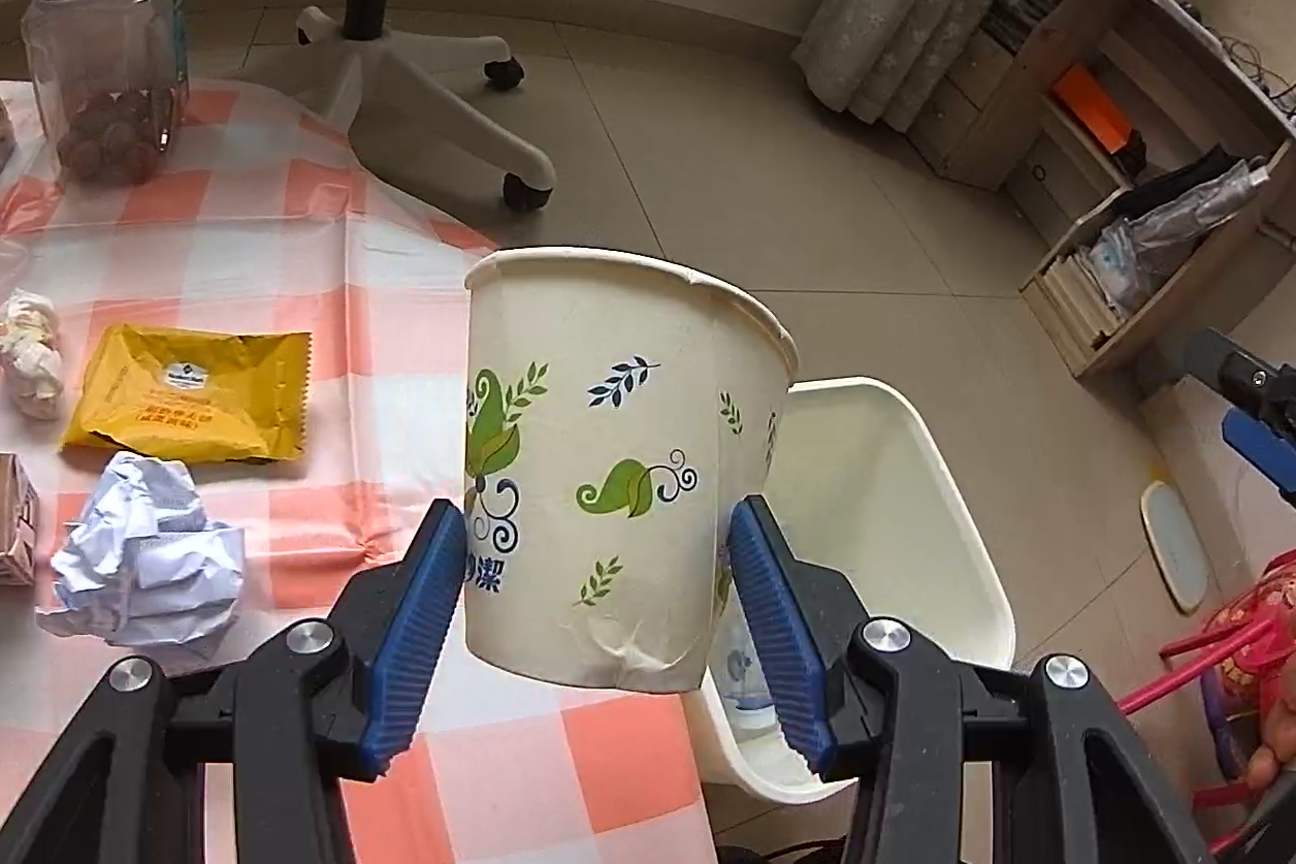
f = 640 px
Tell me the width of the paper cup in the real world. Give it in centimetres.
About 5.9 centimetres.
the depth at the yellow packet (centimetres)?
About 25.4 centimetres.
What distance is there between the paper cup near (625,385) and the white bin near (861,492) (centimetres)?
About 39.5 centimetres.
